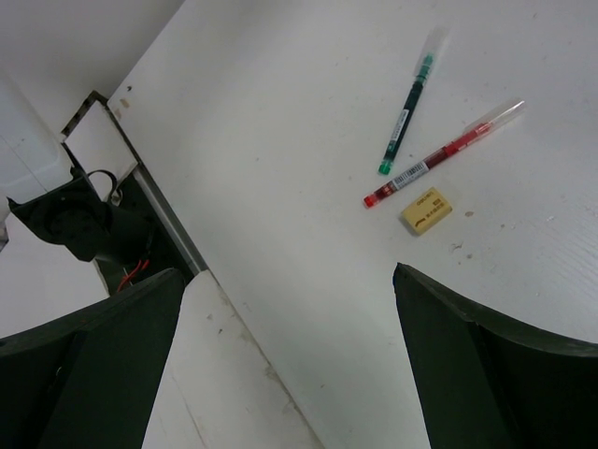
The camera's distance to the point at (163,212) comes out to 45cm.
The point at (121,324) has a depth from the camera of 10cm.
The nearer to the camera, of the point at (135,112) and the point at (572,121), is the point at (572,121).
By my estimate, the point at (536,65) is 28cm from the camera.
